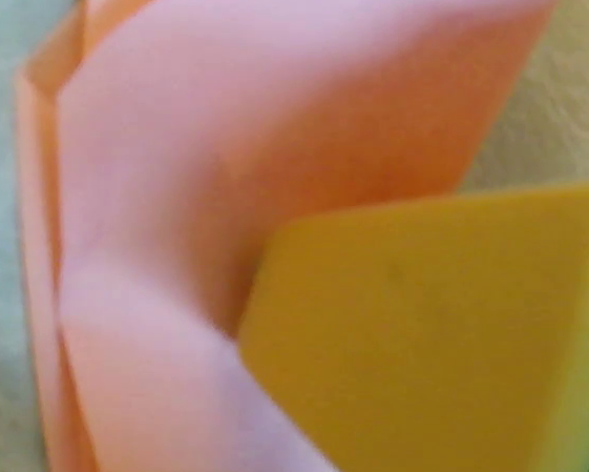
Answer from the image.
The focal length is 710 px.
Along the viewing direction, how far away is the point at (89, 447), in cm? 6.4 cm.
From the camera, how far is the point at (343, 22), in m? 0.077 m.
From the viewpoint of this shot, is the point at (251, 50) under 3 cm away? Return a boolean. False
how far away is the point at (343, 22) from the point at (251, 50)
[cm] 1.3 cm.
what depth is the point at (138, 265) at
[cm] 6.5 cm.
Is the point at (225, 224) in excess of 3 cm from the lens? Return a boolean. True
